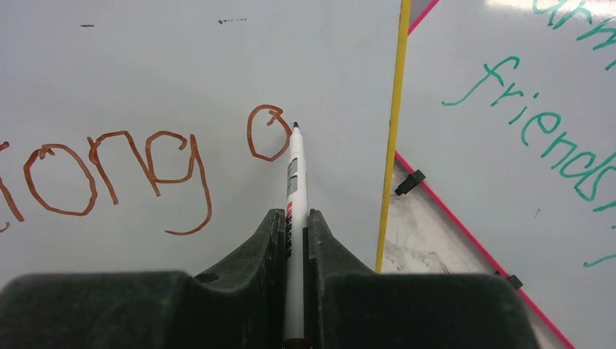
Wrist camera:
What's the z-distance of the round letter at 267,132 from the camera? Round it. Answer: 19 cm, roughly.
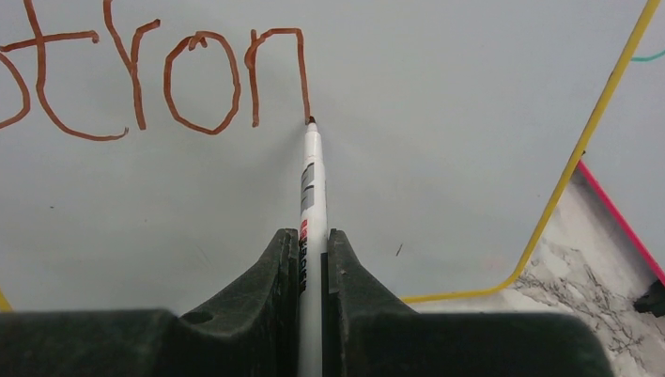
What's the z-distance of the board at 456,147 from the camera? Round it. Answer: 23 cm, roughly.
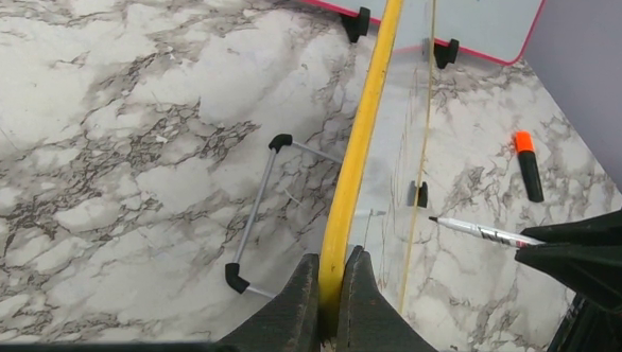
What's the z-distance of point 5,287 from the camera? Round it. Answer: 29 cm, roughly.
